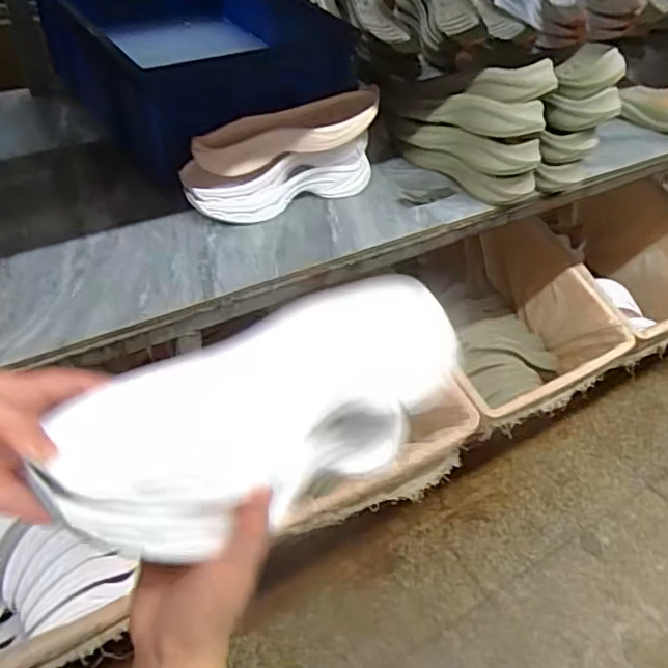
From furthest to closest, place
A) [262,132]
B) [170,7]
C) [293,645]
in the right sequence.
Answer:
[293,645]
[170,7]
[262,132]

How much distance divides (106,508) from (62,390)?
0.307 feet

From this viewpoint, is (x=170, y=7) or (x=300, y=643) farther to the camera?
(x=300, y=643)

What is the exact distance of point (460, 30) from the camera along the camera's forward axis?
4.306 ft

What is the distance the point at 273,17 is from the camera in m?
1.136

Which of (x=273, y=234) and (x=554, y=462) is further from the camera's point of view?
(x=554, y=462)

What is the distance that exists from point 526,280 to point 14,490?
1.526 meters

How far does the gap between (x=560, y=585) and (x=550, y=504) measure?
22.6 centimetres

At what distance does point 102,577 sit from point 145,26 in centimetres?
104.7

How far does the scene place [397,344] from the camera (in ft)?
1.338

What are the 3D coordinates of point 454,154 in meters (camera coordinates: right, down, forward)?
(0.185, -0.275, 0.915)

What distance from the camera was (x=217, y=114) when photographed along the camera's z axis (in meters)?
0.818

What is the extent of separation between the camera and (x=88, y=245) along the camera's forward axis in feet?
2.532

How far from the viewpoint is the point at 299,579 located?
144.8cm

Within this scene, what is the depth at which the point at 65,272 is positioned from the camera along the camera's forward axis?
0.737 m

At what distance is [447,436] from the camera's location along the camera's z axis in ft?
3.809

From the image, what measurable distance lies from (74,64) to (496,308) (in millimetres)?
1204

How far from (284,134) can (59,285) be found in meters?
0.345

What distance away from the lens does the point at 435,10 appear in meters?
1.330

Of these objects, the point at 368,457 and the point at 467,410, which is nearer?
the point at 368,457

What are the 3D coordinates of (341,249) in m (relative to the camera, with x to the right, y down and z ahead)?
(0.011, -0.116, 0.822)

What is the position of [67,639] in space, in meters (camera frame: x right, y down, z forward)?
(-0.390, 0.447, 0.877)

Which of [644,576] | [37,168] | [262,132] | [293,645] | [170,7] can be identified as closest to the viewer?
[262,132]
